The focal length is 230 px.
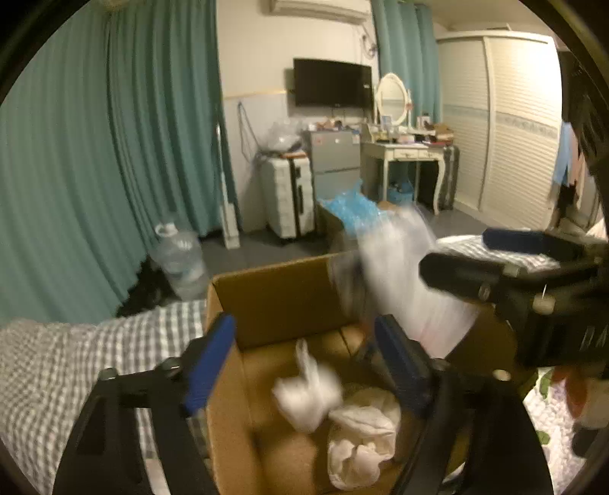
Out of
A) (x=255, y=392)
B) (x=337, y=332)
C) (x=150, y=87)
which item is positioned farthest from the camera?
(x=150, y=87)

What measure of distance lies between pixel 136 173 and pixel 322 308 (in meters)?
1.894

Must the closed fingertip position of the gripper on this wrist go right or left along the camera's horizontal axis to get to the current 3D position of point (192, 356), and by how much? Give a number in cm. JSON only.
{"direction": "left", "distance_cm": 4.1}

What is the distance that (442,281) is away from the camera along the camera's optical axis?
0.095 m

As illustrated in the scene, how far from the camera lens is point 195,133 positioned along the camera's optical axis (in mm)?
1506

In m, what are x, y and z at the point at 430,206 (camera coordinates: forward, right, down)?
(2.089, 1.285, -0.506)

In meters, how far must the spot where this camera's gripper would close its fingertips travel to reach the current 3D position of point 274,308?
0.091

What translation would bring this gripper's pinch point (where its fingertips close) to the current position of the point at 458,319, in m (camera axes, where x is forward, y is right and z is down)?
(0.002, 0.108, 0.009)

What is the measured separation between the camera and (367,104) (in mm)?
1691

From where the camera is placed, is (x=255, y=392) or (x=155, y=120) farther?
(x=155, y=120)

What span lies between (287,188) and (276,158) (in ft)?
0.731

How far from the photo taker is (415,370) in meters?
0.068

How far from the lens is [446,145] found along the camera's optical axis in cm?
171.5

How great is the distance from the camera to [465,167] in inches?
74.48

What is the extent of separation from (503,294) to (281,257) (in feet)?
5.178

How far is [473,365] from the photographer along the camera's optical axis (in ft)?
0.525

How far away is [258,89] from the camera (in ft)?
4.739

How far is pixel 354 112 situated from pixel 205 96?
49.01 inches

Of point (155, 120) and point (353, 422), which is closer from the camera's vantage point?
point (353, 422)

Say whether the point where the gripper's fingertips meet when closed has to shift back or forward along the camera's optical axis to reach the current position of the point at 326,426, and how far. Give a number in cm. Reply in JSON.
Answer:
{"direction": "forward", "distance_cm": 4.3}

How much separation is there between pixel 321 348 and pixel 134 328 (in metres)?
0.268

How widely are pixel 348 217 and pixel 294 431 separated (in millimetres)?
1280

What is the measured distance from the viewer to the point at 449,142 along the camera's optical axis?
1.715 meters

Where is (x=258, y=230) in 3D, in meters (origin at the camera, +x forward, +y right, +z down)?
(1.988, -0.380, -0.221)

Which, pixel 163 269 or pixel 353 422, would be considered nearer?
pixel 353 422

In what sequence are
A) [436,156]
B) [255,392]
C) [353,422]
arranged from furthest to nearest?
[436,156] > [255,392] > [353,422]

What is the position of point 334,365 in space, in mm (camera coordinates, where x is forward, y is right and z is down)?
(228, 33, 115)
